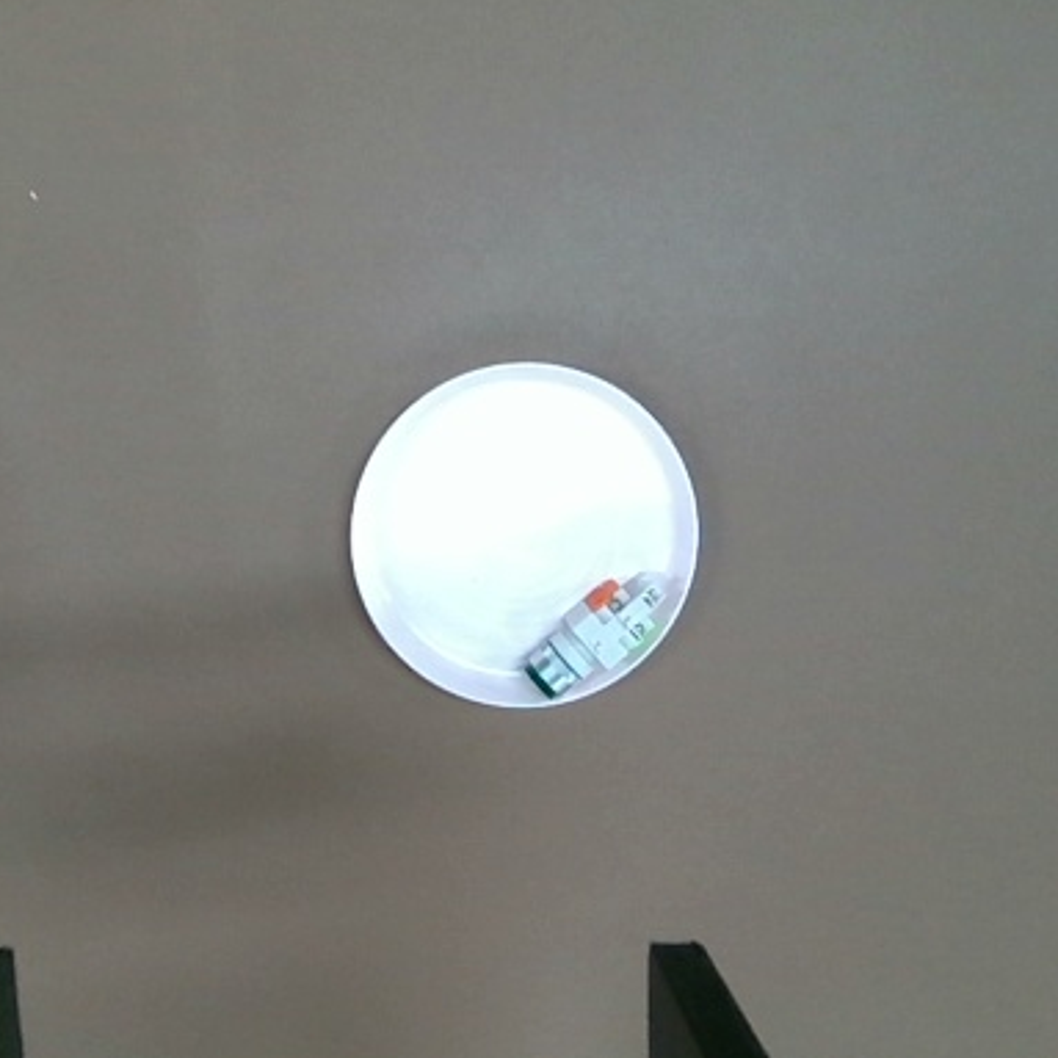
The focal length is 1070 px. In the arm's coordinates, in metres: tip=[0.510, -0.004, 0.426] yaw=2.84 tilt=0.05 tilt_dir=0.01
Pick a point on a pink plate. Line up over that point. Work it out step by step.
Pink plate: at (484, 504)
Spot straight below the gripper: (418, 579)
Offset right in the image ≈ 0.037 m
Offset up in the image ≈ 0.041 m
Image right, in the arm's axes = (cos(yaw), sin(yaw)) = (cos(2.84), sin(2.84)) = (-0.955, 0.297)
Image up, in the arm's axes = (-sin(yaw), cos(yaw)) = (-0.297, -0.955)
Move = offset right * image right + offset up * image up = 0.037 * (-0.955, 0.297) + 0.041 * (-0.297, -0.955) = (-0.048, -0.028) m
New position = tip + move = (0.510, -0.004) + (-0.048, -0.028) = (0.462, -0.032) m
Distance to move = sqrt((-0.048)^2 + (-0.028)^2) = 0.056 m
Lined up to begin with (within 0.02 m)? 0.056 >= 0.02, so no
